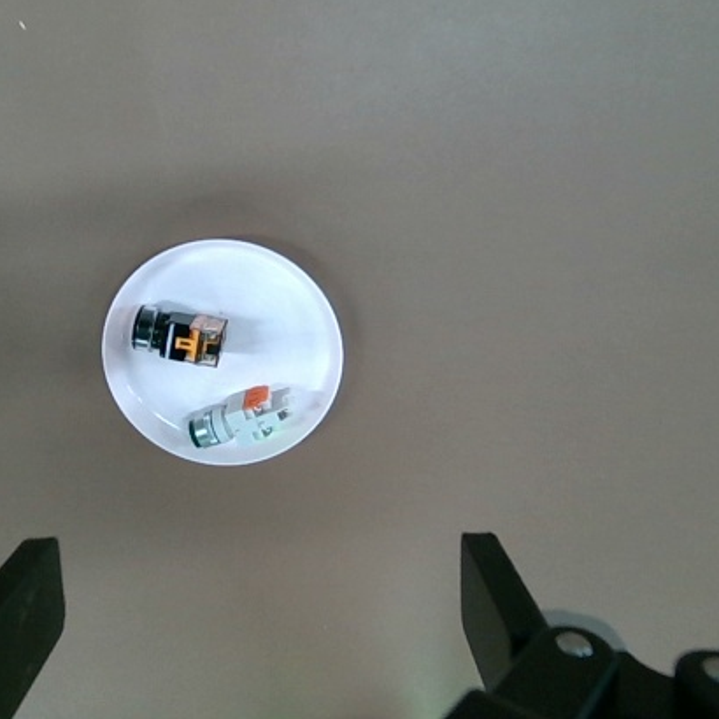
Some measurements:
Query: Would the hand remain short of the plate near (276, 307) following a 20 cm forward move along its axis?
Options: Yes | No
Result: Yes
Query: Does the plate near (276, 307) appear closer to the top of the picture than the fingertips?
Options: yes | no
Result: yes
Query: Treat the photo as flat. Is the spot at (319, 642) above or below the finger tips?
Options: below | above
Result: below
